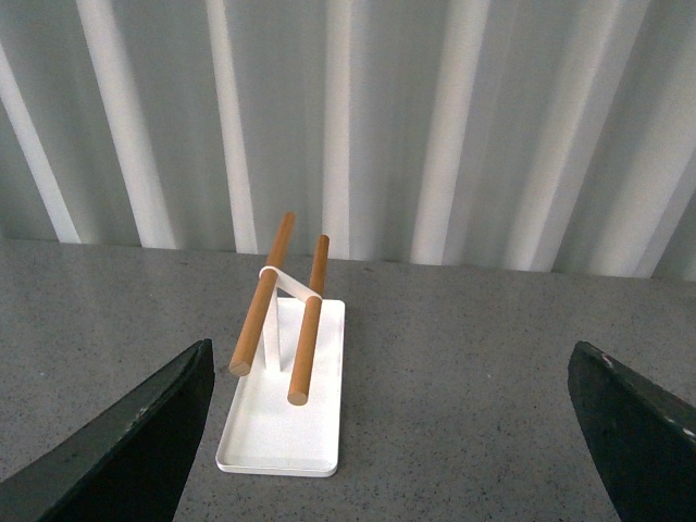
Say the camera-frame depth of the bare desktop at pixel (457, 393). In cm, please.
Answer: 46.9
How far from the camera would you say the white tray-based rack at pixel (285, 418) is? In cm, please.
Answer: 43.0
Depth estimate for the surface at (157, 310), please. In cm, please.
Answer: 57.0
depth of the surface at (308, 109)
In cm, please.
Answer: 60.6
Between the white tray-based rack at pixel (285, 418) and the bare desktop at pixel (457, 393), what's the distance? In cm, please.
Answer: 18.5
